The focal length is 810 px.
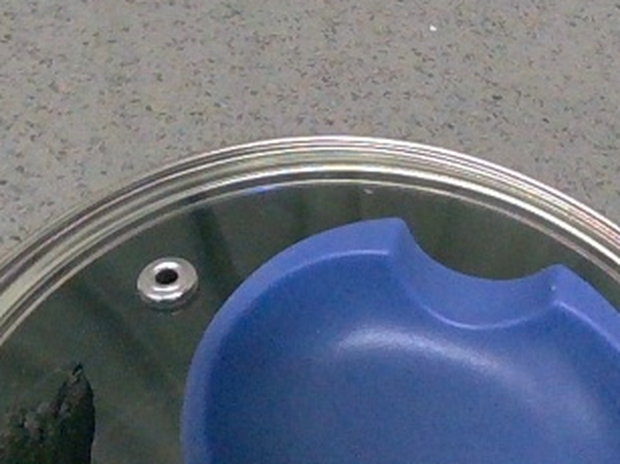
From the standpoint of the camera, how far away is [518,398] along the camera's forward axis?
97 mm

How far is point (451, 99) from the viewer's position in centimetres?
32.0

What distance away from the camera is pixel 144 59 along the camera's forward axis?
0.313m

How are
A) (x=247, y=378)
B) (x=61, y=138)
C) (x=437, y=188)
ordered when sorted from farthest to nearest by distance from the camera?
(x=61, y=138)
(x=437, y=188)
(x=247, y=378)

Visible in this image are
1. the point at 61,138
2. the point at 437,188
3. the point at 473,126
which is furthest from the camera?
the point at 473,126

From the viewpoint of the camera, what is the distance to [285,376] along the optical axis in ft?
0.315

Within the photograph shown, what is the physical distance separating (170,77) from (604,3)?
208 millimetres

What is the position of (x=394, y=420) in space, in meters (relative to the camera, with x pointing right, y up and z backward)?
(0.010, -0.023, -0.096)

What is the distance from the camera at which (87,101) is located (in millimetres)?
296

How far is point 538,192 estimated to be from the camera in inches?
6.79

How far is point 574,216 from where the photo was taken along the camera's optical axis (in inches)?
6.68

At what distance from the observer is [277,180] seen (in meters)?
0.170

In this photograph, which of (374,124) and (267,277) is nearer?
(267,277)

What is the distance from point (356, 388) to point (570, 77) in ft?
0.903

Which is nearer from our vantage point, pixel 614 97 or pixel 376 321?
pixel 376 321

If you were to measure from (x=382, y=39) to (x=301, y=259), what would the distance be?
0.842ft

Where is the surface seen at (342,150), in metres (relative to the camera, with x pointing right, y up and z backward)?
(0.007, 0.017, -0.172)

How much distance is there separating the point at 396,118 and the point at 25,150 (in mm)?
135

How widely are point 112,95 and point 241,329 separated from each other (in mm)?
224

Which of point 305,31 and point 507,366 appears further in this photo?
point 305,31

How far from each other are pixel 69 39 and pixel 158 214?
0.176 meters

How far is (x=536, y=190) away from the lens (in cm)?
17.3

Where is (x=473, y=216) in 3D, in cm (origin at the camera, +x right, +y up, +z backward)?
(3.5, 0.3, -17.0)
